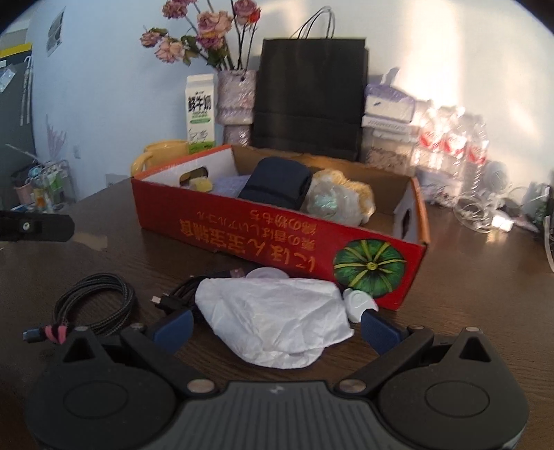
est. distance the surface at x=335, y=193 to the surface at x=110, y=210: 358 mm
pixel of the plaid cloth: Not in this picture
the surface at x=145, y=279–the surface at x=117, y=138 distance: 1112 mm
the red cardboard box @ x=249, y=238 z-depth: 236 mm
